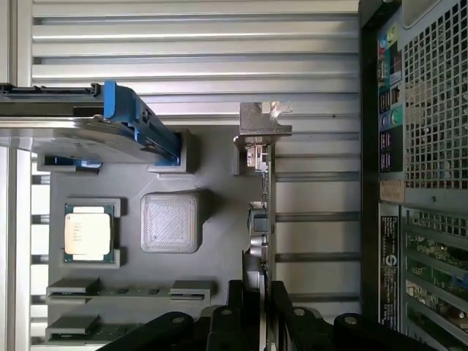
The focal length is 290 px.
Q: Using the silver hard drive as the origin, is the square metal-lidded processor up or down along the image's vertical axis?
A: down
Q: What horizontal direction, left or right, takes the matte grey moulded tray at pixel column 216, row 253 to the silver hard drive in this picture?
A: left
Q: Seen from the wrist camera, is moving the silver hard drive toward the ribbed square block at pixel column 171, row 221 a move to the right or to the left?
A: right
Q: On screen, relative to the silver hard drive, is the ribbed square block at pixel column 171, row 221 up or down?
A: down
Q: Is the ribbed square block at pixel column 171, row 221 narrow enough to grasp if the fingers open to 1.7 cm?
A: nope
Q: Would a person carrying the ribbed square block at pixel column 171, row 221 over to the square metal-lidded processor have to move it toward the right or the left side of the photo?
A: left
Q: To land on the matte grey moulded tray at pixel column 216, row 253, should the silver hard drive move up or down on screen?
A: down
